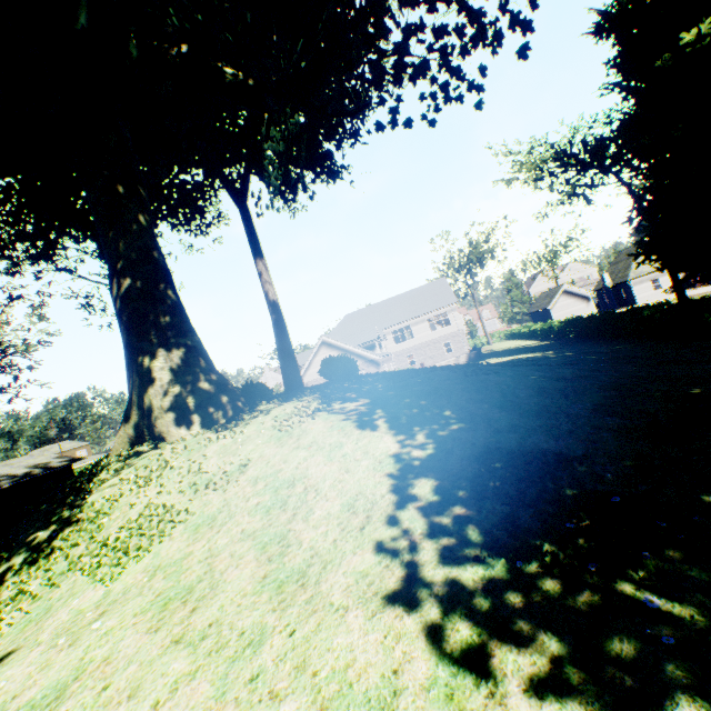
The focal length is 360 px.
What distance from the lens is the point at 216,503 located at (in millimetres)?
6375

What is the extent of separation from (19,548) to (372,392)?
8787mm

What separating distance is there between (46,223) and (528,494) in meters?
26.1

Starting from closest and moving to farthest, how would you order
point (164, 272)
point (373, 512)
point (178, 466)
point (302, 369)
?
1. point (373, 512)
2. point (178, 466)
3. point (164, 272)
4. point (302, 369)

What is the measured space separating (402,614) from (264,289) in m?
14.3

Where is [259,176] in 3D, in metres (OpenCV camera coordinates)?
(-3.80, -7.09, 14.05)

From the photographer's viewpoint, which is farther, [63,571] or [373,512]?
[63,571]

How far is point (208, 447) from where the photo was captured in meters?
8.91

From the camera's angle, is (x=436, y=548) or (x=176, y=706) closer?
(x=176, y=706)

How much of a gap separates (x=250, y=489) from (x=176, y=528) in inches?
51.4

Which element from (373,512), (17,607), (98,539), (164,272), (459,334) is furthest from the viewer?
(459,334)

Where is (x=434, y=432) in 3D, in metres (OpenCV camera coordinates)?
(1.61, 1.56, 7.19)

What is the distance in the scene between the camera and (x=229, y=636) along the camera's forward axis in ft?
11.6

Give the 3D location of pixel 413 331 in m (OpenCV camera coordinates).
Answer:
(7.76, -3.18, 47.28)

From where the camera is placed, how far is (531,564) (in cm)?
343

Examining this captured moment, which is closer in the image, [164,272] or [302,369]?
[164,272]

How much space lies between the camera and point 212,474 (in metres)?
7.48

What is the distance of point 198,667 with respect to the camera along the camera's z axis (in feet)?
10.8

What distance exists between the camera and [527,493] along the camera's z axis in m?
4.62

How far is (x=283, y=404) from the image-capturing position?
36.9 ft

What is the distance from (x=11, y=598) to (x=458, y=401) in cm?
889

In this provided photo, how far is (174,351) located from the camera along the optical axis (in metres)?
10.9

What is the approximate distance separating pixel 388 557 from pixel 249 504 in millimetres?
3013
